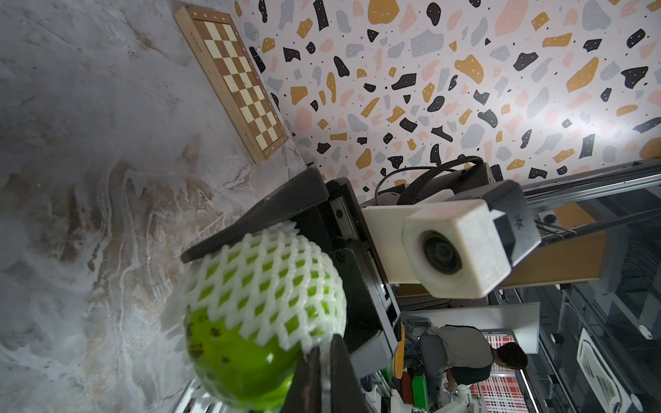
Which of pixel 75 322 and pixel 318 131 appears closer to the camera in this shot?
pixel 75 322

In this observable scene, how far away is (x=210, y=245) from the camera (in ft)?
0.38

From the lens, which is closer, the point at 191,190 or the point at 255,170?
the point at 191,190

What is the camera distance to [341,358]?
77 millimetres

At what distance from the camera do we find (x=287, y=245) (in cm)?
11.5

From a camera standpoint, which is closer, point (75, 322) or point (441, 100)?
point (75, 322)

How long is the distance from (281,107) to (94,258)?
53.6 centimetres

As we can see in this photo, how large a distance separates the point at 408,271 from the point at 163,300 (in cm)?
26.9

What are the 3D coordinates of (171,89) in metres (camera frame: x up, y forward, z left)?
(0.166, 0.328, 0.220)

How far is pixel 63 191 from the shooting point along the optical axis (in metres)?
0.21

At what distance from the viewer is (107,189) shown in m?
0.24

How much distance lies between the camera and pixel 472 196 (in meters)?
0.10

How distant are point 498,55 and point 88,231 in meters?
0.75

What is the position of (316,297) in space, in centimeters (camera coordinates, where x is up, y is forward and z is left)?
(-3.4, 10.3, 0.5)

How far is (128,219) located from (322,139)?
51.2cm

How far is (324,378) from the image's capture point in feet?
0.24

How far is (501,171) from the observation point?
0.63 m

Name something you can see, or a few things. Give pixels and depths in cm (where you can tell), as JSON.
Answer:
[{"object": "foam net", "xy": [264, 279]}, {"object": "half-sleeved custard apple", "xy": [235, 358], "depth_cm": 9.0}]
